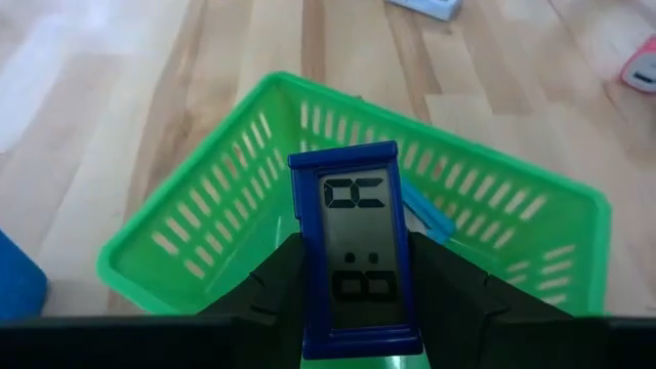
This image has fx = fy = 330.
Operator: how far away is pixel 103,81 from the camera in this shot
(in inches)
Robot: 9.3 inches.
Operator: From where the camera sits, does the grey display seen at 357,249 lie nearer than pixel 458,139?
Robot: Yep.
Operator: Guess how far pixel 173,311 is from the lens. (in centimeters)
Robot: 9.9 centimeters.
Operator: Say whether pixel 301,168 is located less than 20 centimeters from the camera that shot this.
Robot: Yep.
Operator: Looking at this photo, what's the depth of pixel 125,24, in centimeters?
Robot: 27.2 centimeters.
